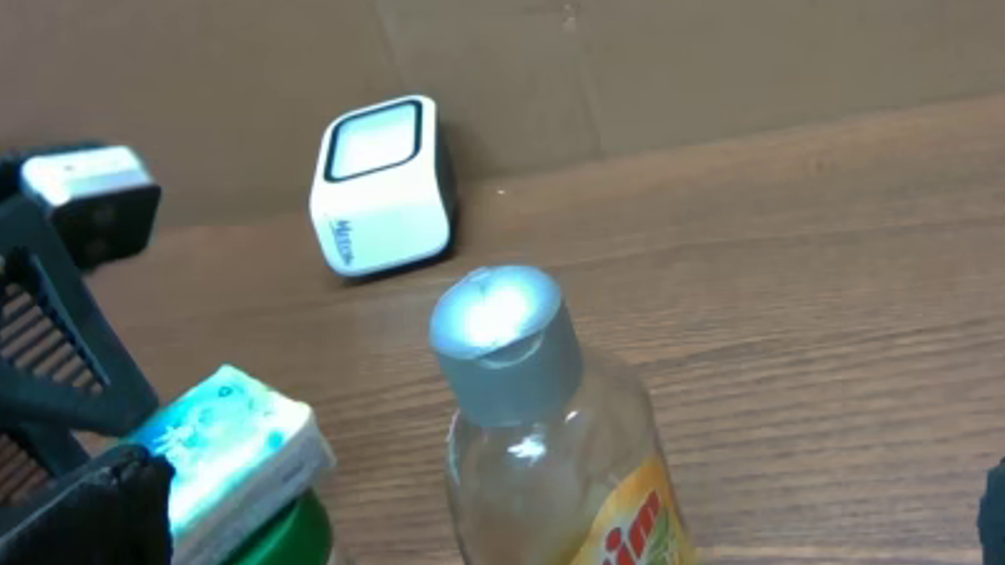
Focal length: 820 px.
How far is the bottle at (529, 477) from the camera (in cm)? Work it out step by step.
Actual size: about 5.2 cm
Opposite edges: (451, 501), (658, 439)
Apparent size = sqrt((658 - 451)^2 + (501 - 439)^2) = 216 px
Distance from the camera = focal length * actual size / apparent size = 820 * 5.2 / 216 = 19.7 cm
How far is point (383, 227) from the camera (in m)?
0.55
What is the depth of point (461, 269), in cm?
54.8
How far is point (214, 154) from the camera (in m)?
0.74
